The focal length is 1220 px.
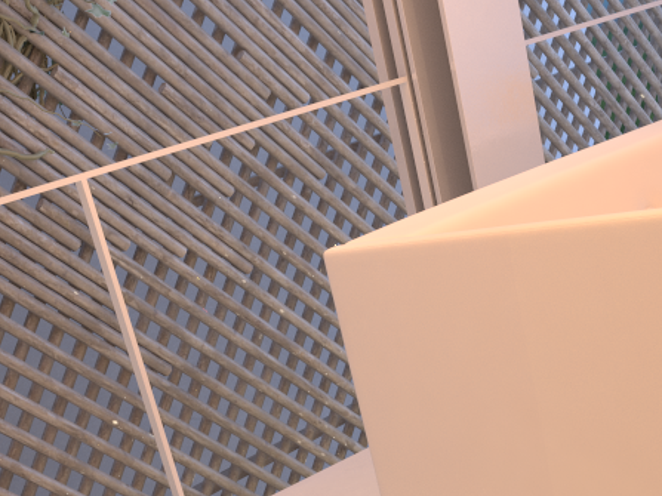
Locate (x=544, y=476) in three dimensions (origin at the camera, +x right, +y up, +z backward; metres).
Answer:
(0.21, -0.22, -1.20)

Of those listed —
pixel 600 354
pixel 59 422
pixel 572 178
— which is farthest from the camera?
pixel 59 422

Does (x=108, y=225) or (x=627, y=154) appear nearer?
(x=627, y=154)

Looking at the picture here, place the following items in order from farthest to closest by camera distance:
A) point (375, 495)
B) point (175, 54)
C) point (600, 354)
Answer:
point (175, 54) → point (375, 495) → point (600, 354)

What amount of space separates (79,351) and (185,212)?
0.51m

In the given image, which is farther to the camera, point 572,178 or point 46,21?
point 46,21

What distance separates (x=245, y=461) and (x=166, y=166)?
839 millimetres

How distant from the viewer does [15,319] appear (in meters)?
4.61

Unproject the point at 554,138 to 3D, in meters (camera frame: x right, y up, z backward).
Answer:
(0.80, 0.36, -4.76)

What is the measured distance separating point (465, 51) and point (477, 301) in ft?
2.43

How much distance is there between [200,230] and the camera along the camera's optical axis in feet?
11.6

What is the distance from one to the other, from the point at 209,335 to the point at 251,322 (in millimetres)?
129

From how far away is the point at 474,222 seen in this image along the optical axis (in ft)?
4.46

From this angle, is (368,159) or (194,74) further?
(368,159)

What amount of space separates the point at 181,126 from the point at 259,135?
273 mm

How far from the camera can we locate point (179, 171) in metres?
3.52

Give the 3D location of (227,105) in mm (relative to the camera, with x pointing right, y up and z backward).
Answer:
(-293, 369, -3656)

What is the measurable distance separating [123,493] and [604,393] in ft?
7.68

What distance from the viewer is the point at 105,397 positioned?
4812mm

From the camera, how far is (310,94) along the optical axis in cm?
391

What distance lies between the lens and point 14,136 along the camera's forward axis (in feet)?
10.4

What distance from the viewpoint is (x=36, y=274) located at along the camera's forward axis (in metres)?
3.15

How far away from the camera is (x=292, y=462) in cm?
370
